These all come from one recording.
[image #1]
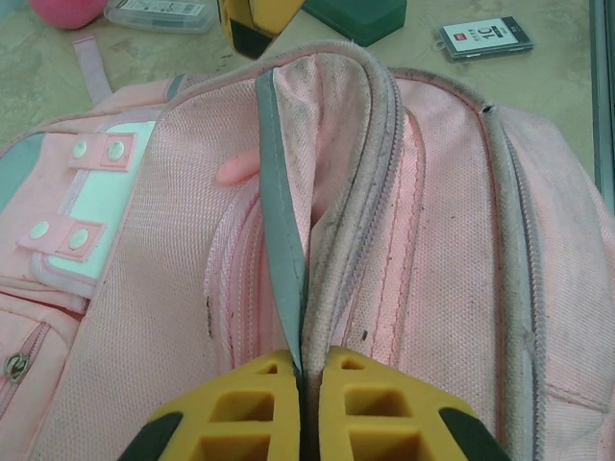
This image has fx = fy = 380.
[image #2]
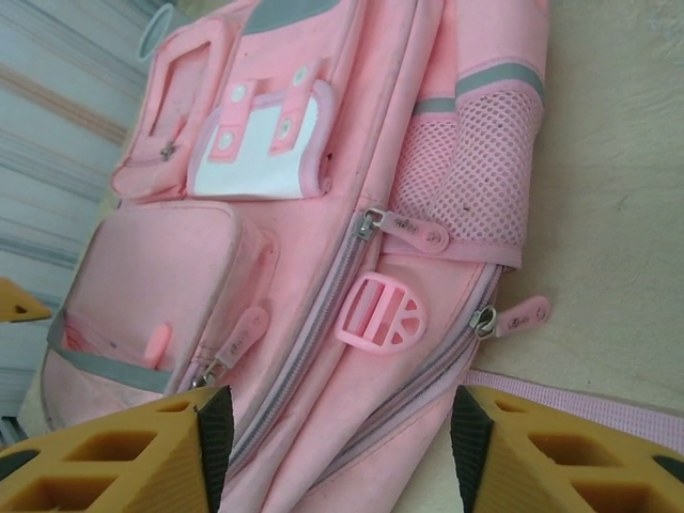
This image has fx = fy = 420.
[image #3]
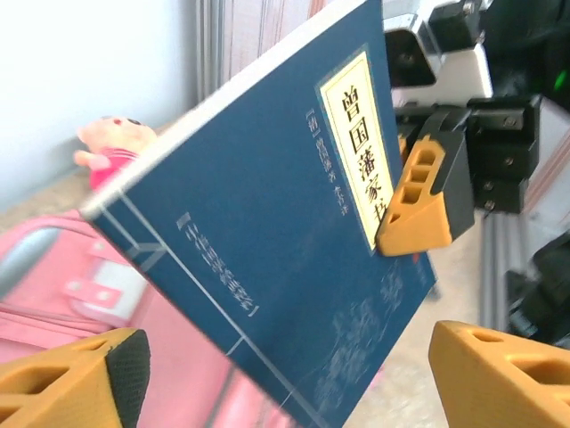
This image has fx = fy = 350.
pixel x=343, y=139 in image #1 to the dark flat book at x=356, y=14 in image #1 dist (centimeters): 35.3
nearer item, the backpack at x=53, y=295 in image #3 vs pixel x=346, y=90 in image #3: pixel x=346, y=90 in image #3
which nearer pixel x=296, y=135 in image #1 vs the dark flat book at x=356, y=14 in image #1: pixel x=296, y=135 in image #1
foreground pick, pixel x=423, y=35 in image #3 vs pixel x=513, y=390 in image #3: pixel x=513, y=390 in image #3
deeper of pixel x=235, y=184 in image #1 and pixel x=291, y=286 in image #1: pixel x=235, y=184 in image #1
